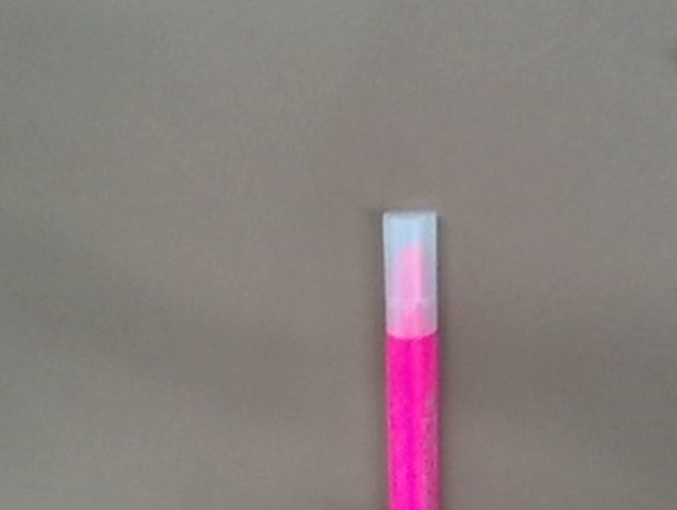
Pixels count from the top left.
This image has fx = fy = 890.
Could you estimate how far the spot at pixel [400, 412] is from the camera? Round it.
Roughly 10 inches
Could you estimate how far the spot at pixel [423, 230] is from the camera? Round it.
Roughly 10 inches
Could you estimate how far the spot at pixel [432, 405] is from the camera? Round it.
Roughly 10 inches
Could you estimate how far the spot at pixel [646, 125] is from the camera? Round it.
Roughly 10 inches
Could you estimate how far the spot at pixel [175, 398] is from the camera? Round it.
Roughly 11 inches
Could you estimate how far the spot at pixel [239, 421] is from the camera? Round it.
Roughly 11 inches
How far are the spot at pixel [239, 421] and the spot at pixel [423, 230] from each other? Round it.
Roughly 3 inches
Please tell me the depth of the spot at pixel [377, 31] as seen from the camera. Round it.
Roughly 10 inches
